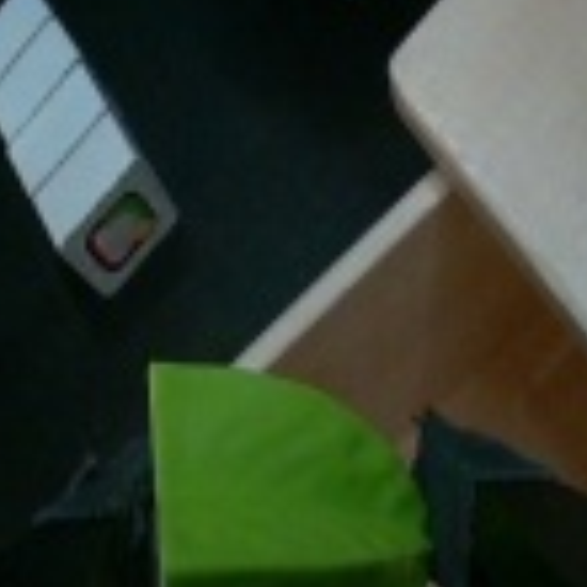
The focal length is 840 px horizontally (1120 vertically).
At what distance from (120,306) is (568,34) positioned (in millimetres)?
181

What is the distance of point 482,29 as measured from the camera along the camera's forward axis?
17.8cm

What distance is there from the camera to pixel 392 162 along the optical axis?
0.286 metres

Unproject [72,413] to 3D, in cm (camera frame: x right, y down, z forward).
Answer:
(-7.9, 3.2, 29.5)

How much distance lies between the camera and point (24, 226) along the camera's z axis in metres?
0.330

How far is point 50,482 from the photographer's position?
0.289 m

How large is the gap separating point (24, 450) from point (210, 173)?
0.101 metres

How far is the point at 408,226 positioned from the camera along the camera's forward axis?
0.608 ft

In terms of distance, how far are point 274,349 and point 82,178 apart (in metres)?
0.120

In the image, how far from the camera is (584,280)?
15.6 cm

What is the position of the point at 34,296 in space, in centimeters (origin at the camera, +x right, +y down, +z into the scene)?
(-9.9, 0.1, 31.7)

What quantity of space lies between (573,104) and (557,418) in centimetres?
9.4

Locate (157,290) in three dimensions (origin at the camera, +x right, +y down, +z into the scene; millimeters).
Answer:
(-49, -1, 300)

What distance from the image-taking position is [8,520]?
0.290 m

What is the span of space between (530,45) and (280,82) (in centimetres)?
14.9

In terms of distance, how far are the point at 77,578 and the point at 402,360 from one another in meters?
0.137

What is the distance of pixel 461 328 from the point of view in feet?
0.750

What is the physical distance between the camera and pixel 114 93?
13.19 inches
